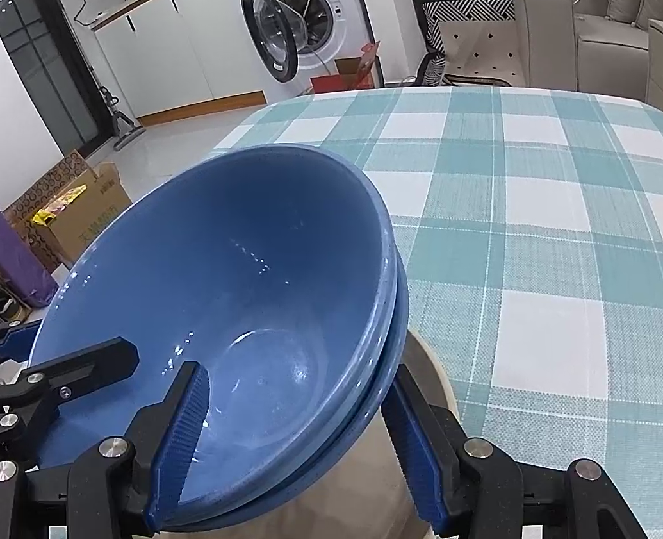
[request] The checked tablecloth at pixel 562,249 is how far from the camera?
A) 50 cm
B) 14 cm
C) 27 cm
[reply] C)
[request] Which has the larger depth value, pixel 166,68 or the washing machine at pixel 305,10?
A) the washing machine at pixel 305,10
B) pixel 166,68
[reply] B)
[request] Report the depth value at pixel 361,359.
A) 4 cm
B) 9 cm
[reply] B)
